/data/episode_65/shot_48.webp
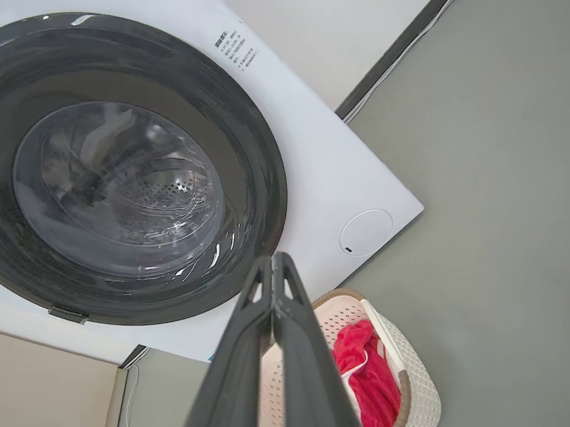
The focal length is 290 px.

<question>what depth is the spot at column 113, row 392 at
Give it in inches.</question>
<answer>~54 in.</answer>
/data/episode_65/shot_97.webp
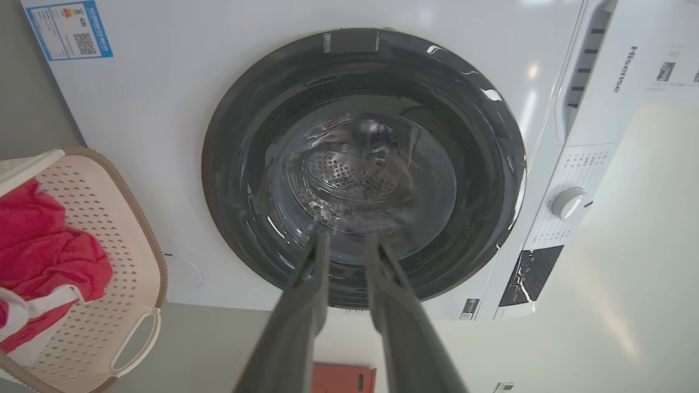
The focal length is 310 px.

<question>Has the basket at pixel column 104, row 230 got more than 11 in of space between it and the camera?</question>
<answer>Yes.</answer>
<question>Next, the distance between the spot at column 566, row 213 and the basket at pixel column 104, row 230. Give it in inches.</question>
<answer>~29 in.</answer>
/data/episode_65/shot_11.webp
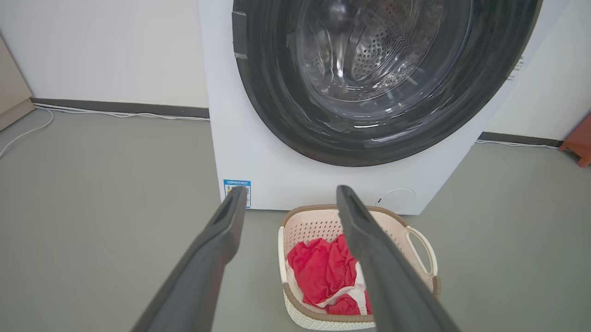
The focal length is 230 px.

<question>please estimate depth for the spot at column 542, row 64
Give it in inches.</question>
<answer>~34 in.</answer>
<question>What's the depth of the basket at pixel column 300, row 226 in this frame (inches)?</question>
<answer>~21 in.</answer>
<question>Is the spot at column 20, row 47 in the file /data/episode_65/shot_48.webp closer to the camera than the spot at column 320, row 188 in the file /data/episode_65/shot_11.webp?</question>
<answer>Yes.</answer>
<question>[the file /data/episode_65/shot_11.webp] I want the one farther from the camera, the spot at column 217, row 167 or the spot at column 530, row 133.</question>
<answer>The spot at column 530, row 133.</answer>
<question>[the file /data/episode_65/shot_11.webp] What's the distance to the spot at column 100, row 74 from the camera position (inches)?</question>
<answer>~38 in.</answer>
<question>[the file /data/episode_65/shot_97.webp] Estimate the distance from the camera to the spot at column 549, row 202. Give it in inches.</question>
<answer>~20 in.</answer>
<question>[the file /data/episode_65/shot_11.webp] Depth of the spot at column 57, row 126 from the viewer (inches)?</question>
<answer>~36 in.</answer>
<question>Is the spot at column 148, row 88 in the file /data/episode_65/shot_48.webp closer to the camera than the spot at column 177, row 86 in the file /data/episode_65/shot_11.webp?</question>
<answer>Yes.</answer>
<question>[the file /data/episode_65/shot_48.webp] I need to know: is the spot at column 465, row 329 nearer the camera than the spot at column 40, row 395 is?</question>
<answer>Yes.</answer>
